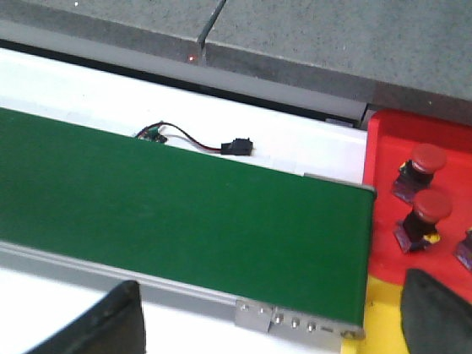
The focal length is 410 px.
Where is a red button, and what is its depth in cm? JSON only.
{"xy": [432, 206], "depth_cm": 41.6}
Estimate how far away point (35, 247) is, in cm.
36.7
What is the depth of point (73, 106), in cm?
55.7
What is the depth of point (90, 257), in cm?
36.6
